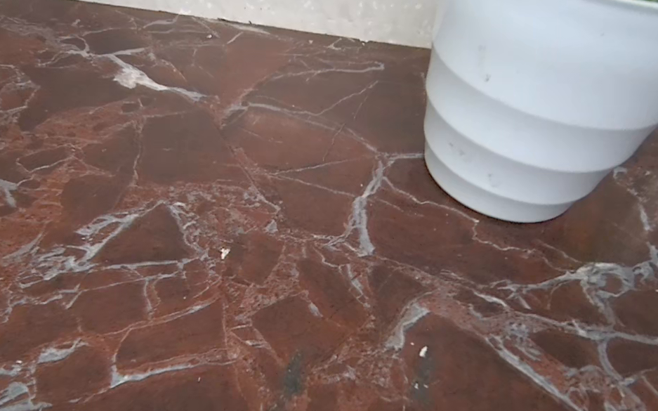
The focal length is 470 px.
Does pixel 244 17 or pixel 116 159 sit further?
pixel 244 17

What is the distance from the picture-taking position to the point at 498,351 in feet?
0.688

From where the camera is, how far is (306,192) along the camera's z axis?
26.8 centimetres

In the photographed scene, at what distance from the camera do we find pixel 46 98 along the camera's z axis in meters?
0.298

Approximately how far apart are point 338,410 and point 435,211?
0.128 metres

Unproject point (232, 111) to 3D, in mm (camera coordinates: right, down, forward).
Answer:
(-64, -55, 313)

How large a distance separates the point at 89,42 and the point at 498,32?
0.944ft

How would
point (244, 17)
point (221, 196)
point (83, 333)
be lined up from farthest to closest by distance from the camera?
1. point (244, 17)
2. point (221, 196)
3. point (83, 333)

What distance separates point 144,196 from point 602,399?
233 millimetres

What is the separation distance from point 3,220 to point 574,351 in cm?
27.6

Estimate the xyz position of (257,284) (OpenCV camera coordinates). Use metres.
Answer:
(-0.034, 0.035, 0.217)

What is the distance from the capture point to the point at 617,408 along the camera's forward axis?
0.198 meters

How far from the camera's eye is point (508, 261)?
251mm

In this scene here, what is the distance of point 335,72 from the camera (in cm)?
36.5

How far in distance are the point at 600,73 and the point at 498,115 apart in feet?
0.135

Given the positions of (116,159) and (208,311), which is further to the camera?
(116,159)

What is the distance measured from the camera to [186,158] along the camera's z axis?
273 mm

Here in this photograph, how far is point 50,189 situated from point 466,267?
0.219 metres

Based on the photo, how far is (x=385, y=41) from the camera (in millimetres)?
432

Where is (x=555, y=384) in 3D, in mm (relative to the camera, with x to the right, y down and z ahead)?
(95, 72, 202)

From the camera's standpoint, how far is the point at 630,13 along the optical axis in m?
0.183

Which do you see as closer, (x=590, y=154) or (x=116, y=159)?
(x=590, y=154)

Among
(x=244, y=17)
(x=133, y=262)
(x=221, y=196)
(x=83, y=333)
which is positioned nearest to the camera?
(x=83, y=333)
